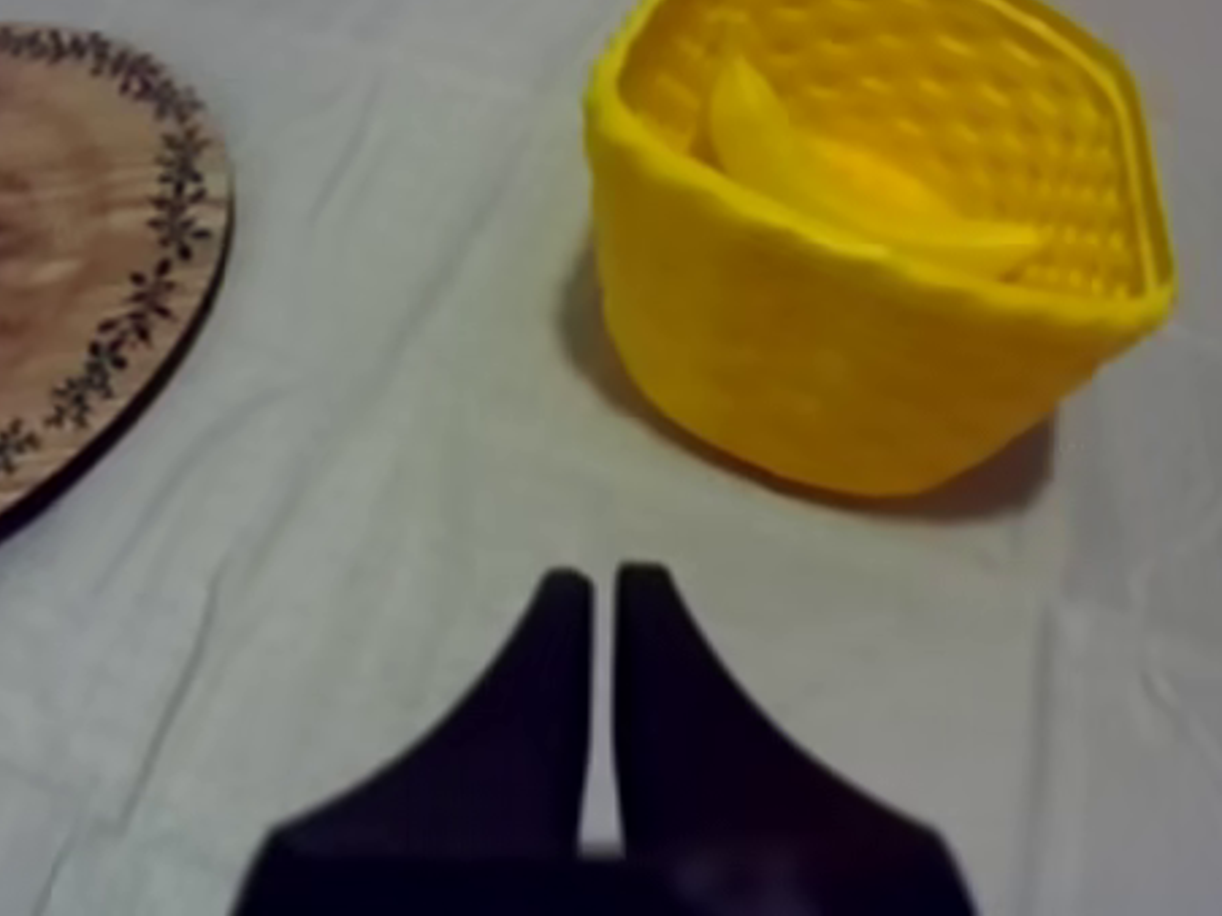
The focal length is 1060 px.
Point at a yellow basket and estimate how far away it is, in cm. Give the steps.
Pixel: (857, 364)
Edge pixels: (609, 46), (1094, 369)
Size in pixels = √((1094 − 609)² + (369 − 46)²) = 583 px
Real size ≈ 16.4 cm
Depth = focal length × real size / size in pixels = 1060 × 16.4 / 583 = 29.8 cm
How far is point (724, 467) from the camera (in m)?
0.340
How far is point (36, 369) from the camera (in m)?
0.300
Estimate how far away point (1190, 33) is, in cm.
54.0
